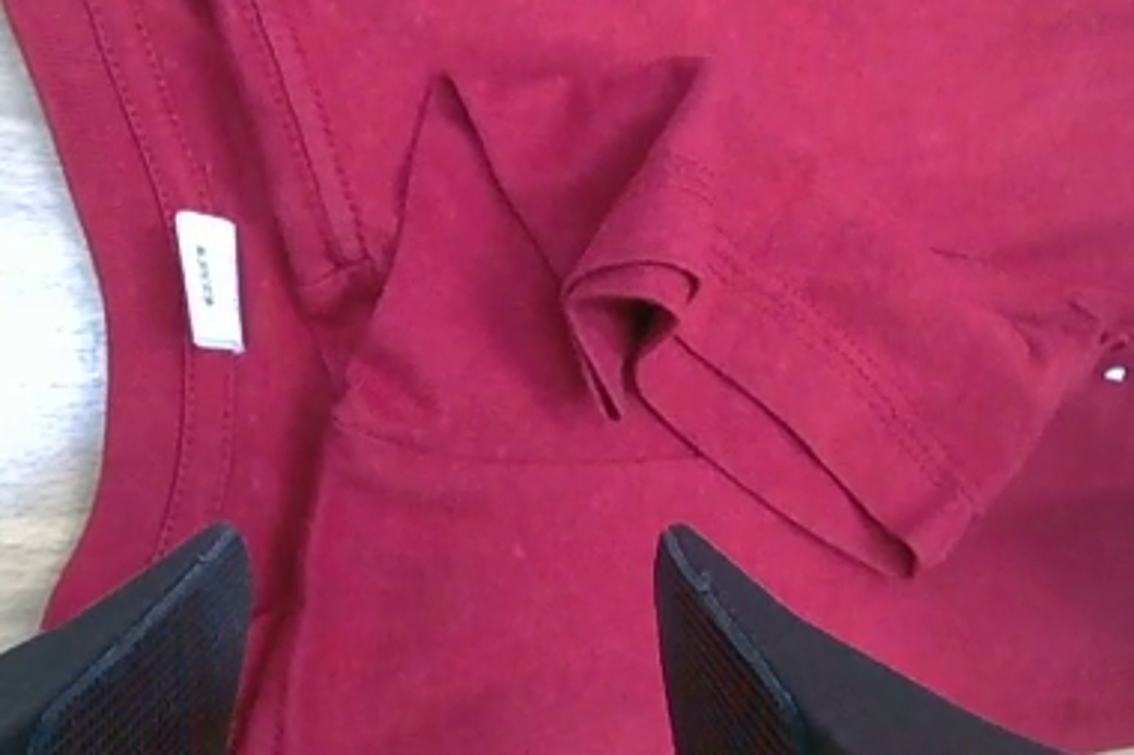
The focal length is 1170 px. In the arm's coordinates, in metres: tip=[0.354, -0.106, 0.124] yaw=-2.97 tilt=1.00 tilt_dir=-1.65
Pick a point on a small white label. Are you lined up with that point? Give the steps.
Small white label: pixel (210, 273)
Where the gripper would land if lowered vertically: (304, 532)
Error right in the image ≈ -0.019 m
Error up in the image ≈ 0.052 m
Image right, in the arm's axes = (cos(yaw), sin(yaw)) = (cos(-2.97), sin(-2.97)) = (-0.985, -0.171)
Image up, in the arm's axes = (-sin(yaw), cos(yaw)) = (0.171, -0.985)
Move = error right · image right + error up · image up = -0.019 · (-0.985, -0.171) + 0.052 · (0.171, -0.985) = (0.028, -0.048) m
Goal = tip + move = (0.354, -0.106) + (0.028, -0.048) = (0.382, -0.154) m
Length of the move = √(0.028² + (-0.048)²) = 0.056 m
Lined up (within 0.02 m)? 0.056 ≥ 0.02, so no
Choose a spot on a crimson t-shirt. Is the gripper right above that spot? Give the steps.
Crimson t-shirt: pixel (893, 240)
Where the gripper would land if lowered vertically: (304, 532)
Error right in the image ≈ 0.135 m
Error up in the image ≈ 0.066 m
Image right, in the arm's axes = (cos(yaw), sin(yaw)) = (cos(-2.97), sin(-2.97)) = (-0.985, -0.171)
Image up, in the arm's axes = (-sin(yaw), cos(yaw)) = (0.171, -0.985)
Move = error right · image right + error up · image up = 0.135 · (-0.985, -0.171) + 0.066 · (0.171, -0.985) = (-0.122, -0.088) m
Goal = tip + move = (0.354, -0.106) + (-0.122, -0.088) = (0.232, -0.194) m
Length of the move = √((-0.122)² + (-0.088)²) = 0.150 m
Lined up (within 0.02 m)? 0.150 ≥ 0.02, so no
